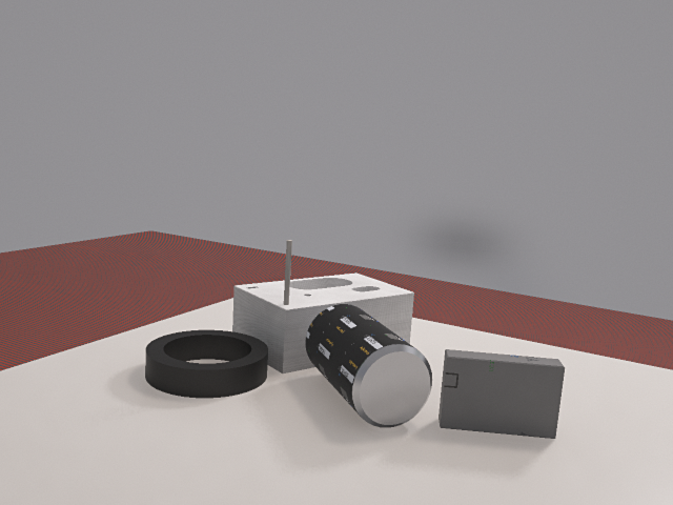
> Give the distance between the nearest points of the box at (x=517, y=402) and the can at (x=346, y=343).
approx. 8 mm
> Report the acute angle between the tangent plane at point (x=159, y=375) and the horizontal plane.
approx. 90°
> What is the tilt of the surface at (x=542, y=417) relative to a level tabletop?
approx. 90°
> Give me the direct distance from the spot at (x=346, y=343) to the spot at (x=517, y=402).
approx. 137 mm
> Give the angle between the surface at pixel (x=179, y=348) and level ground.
approx. 90°
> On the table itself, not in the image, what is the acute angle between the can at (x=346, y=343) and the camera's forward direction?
approx. 21°
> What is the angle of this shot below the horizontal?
approx. 11°
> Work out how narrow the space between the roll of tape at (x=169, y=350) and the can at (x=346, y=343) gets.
approx. 33 mm
